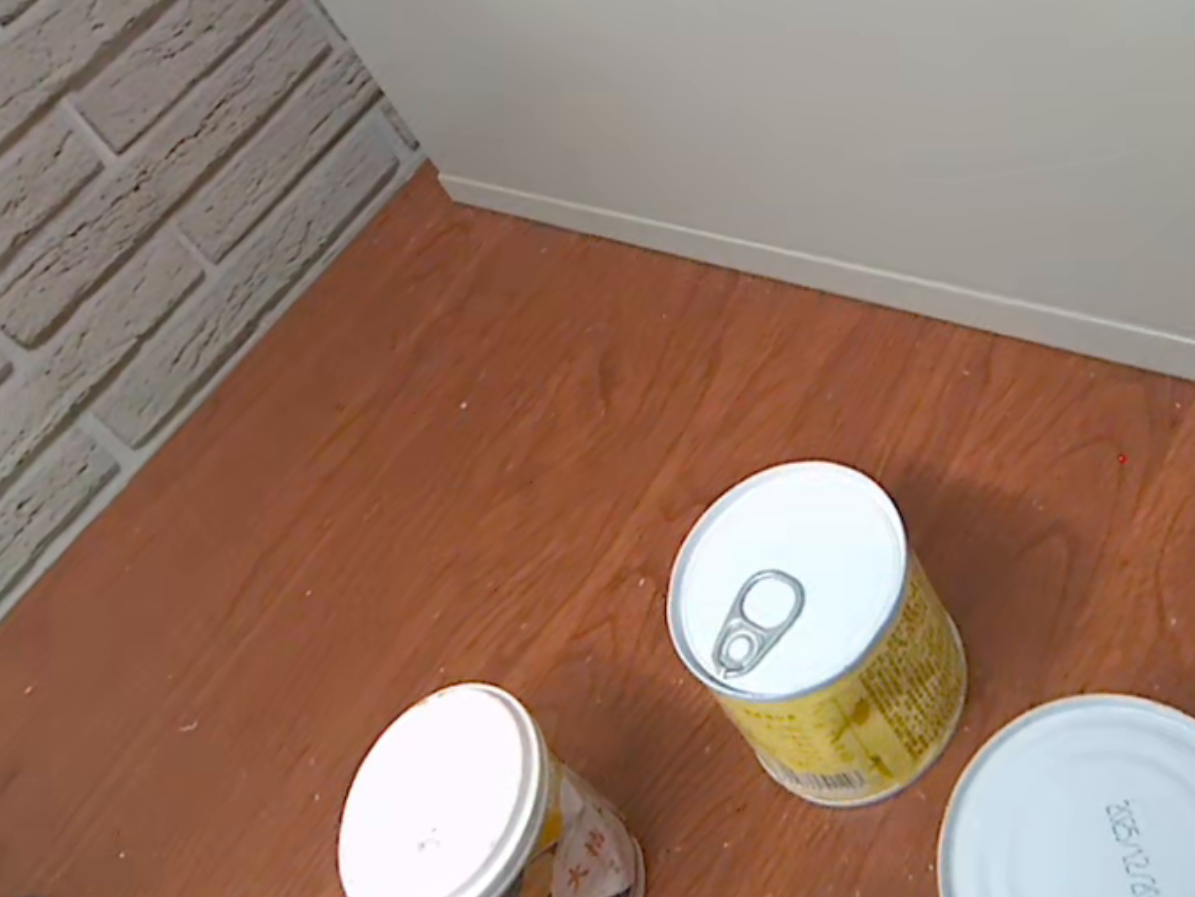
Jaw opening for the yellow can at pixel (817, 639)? 2.6 inches wide.
